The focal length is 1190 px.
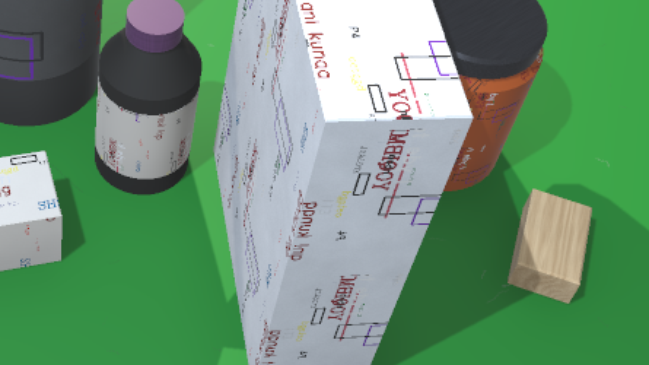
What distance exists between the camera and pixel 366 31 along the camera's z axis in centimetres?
49.0

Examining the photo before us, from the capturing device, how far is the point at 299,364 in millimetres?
607

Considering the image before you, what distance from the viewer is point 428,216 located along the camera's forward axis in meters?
0.521

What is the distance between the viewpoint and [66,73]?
2.222 feet

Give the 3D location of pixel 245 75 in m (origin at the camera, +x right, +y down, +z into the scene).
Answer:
(-0.040, -0.055, 0.606)

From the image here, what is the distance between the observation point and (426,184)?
1.645 ft

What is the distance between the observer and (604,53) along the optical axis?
82.6cm

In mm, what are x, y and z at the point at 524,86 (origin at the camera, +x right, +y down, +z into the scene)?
(108, -52, 664)

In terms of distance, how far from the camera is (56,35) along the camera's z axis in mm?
647

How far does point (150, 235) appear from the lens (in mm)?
666
